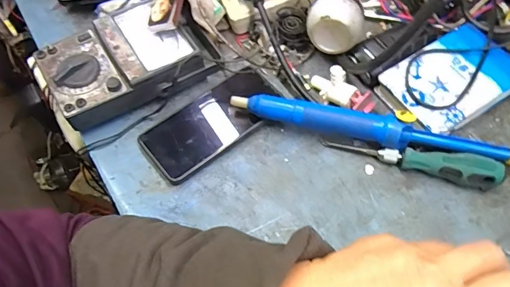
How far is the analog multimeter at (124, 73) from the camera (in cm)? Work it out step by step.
Opposite edges: (51, 104), (205, 38)
Real size parallel to the image plane: about 19.7 cm
Size in pixels = sqrt((205 - 51)^2 + (104 - 38)^2) = 168 px
Focal length: about 400 px
Distance from the camera = focal length * real size / size in pixels = 400 * 19.7 / 168 = 46.9 cm
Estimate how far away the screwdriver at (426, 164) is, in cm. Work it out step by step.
Opposite edges: (325, 145), (505, 176)
Real size parallel to the image plane: about 19.2 cm
Size in pixels = sqrt((505 - 325)^2 + (176 - 145)^2) = 183 px
Distance from the camera = focal length * real size / size in pixels = 400 * 19.2 / 183 = 42.0 cm
